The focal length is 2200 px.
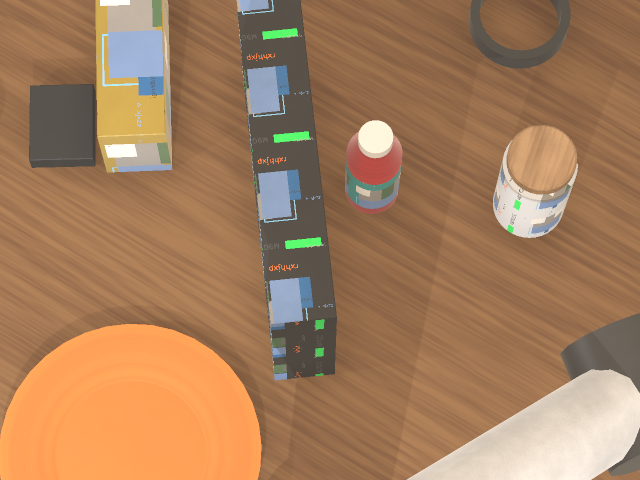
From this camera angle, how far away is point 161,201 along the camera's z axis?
2.020 meters

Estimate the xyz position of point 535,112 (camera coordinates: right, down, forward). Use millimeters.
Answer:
(200, -118, 2047)

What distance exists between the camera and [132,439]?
6.400 ft

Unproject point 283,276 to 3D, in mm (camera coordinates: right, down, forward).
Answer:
(-30, 30, 1795)

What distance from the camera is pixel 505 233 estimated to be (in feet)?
6.601

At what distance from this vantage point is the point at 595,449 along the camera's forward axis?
1.636 meters

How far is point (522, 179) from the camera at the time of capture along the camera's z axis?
6.180 feet

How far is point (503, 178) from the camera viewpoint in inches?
75.47

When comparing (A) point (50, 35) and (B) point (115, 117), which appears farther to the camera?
(A) point (50, 35)

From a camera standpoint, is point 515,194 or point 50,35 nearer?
point 515,194

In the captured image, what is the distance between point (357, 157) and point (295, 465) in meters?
0.278

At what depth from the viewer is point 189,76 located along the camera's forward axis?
80.95 inches

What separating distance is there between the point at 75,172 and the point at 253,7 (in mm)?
271

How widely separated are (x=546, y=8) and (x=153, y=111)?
399 millimetres

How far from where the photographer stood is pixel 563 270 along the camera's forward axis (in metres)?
2.002

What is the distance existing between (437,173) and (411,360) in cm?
17.9
